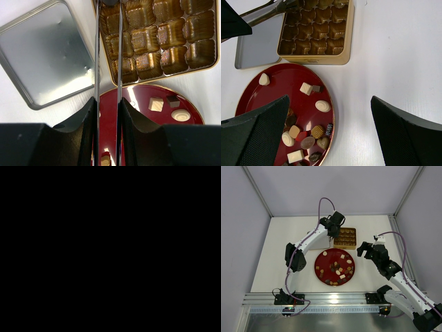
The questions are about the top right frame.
Operator: I'd like the distance from the camera to the tin @ (314, 59). Measure in cm.
Robot: 33.1 centimetres
Operator: distance camera pixel (222, 89)
Measure in cm.
Robot: 46.2 centimetres
Operator: Of pixel (428, 75) and pixel (311, 109), which one is farther from the camera?
Robot: pixel (311, 109)
Operator: how far is it pixel (428, 75) to pixel (222, 89)
Measure in cm.
Robot: 61.1 centimetres
Operator: Could you work out the distance between the tin @ (314, 59) and pixel (311, 109)? Measure in cm.
Robot: 12.4 centimetres
